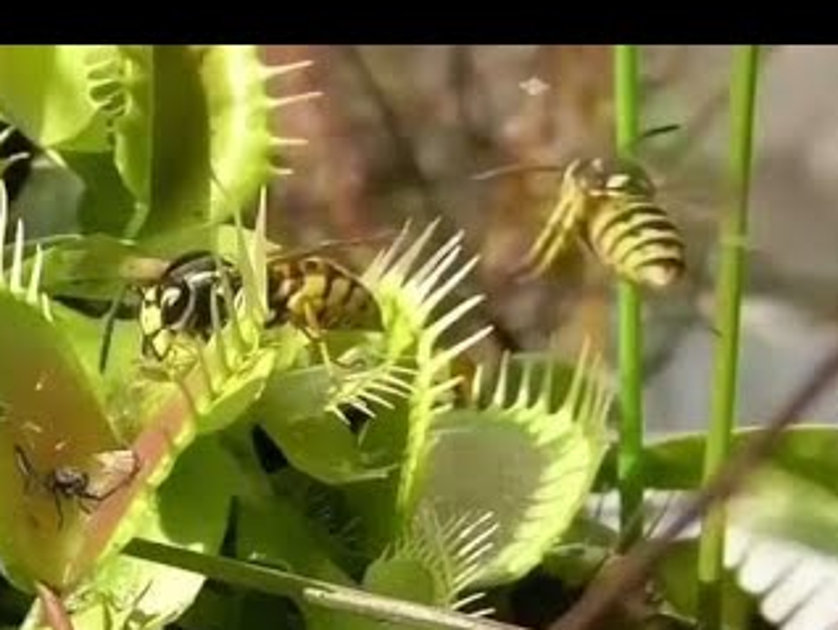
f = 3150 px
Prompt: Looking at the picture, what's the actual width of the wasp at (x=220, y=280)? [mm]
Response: 5

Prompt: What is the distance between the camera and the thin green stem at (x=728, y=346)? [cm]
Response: 19.7

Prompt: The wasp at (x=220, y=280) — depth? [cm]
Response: 19.0

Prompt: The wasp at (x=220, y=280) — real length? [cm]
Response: 1.6

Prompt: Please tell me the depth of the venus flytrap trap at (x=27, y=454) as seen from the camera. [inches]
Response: 7.0

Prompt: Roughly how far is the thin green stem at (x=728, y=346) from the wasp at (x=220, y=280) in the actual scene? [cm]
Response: 3.3

